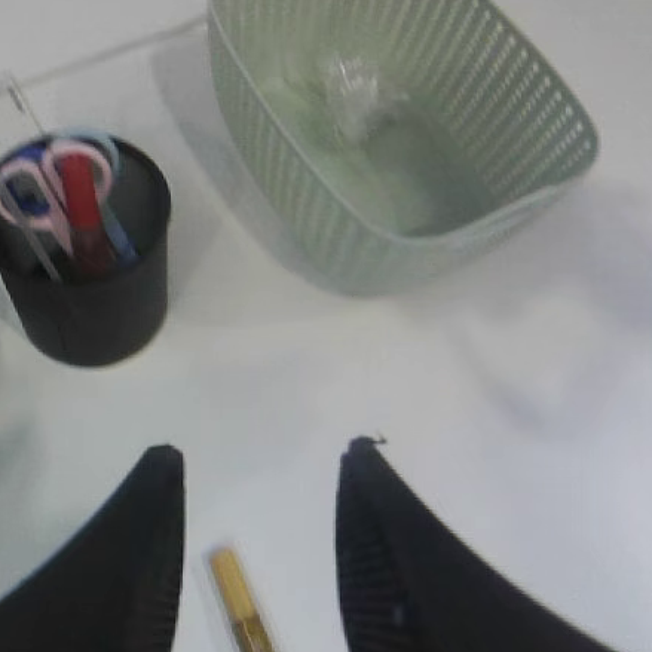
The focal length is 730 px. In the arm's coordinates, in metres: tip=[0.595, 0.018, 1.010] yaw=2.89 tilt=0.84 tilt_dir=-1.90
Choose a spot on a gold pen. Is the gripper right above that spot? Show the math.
Gold pen: at (244, 634)
Where the gripper would land: (206, 609)
Error right in the picture ≈ 0.017 m
Error up in the picture ≈ -0.010 m
Picture right, in the arm's axes = (cos(yaw), sin(yaw)) = (cos(2.89), sin(2.89)) = (-0.969, 0.249)
Picture up, in the arm's axes = (-sin(yaw), cos(yaw)) = (-0.249, -0.969)
Move = error right × picture right + error up × picture up = 0.017 × (-0.969, 0.249) + (-0.010) × (-0.249, -0.969) = (-0.014, 0.014) m
Target = tip + move = (0.595, 0.018) + (-0.014, 0.014) = (0.581, 0.032) m
Length of the move = √((-0.014)² + 0.014²) = 0.01980 m
Lined up (within 0.02 m)? 0.01980 < 0.02, so yes
